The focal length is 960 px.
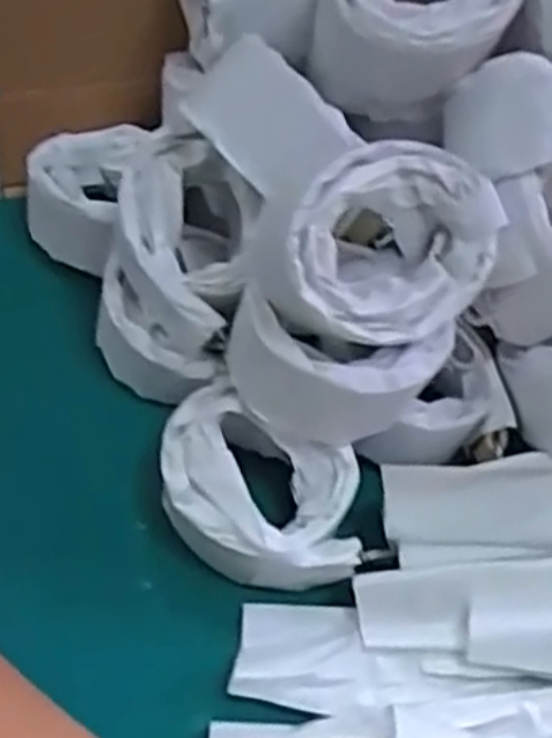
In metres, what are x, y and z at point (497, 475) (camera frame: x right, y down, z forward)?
(0.102, 0.050, 0.447)

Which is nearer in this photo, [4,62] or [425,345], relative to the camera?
[425,345]

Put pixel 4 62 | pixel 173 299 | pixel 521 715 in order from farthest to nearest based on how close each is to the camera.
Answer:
pixel 4 62 → pixel 173 299 → pixel 521 715

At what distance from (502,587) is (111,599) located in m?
0.191

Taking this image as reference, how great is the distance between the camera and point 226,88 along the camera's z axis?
1.554 feet

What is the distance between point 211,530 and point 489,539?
13.0cm

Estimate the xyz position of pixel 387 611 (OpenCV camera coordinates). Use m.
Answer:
(0.051, 0.112, 0.442)

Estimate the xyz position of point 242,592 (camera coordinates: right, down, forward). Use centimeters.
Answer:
(-1.6, 10.9, 46.7)

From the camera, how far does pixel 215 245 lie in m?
0.542

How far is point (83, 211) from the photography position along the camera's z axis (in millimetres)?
536

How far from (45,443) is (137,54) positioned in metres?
0.253

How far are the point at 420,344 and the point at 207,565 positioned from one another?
15.0 cm

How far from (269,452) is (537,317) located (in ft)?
0.501

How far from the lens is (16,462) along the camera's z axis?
61.7 cm

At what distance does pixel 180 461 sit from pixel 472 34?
0.244 meters

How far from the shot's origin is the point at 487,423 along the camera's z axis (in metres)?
0.496

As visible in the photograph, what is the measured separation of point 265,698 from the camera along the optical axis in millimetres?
427

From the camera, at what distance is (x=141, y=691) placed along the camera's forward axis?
0.439 meters

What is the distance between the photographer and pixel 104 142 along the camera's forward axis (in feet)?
1.931

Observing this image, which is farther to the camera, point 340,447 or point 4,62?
point 4,62

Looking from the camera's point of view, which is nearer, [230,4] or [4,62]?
[230,4]

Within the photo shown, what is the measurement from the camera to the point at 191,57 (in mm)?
561

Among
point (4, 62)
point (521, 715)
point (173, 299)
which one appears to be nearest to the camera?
point (521, 715)
